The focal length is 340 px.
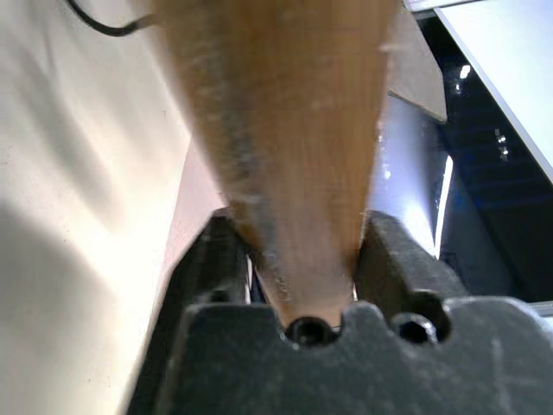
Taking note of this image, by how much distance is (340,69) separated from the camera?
62 millimetres

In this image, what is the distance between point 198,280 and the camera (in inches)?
3.00

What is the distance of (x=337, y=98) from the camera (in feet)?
0.215

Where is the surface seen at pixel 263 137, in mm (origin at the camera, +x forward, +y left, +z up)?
(69, 2, 14)

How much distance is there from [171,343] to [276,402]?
0.026m

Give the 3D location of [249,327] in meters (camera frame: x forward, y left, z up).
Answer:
(0.063, 0.004, -0.022)

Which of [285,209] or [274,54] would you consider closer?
[274,54]

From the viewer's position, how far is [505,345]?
55 mm

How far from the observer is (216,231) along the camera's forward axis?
8.5 cm

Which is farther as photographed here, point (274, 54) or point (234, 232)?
point (234, 232)

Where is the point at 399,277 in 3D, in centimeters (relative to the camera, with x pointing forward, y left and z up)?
(7.1, -2.7, -1.5)

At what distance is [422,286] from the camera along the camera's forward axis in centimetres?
7.0

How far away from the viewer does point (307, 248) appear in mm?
80

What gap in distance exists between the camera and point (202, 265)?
0.078 meters

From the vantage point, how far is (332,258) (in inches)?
3.28

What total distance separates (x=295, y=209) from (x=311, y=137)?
0.68 inches

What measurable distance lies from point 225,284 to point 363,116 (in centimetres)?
4.6

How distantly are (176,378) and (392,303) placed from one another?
46mm

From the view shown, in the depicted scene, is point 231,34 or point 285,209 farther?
point 285,209

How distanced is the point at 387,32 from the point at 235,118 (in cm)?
3.2

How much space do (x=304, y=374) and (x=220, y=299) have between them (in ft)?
0.092
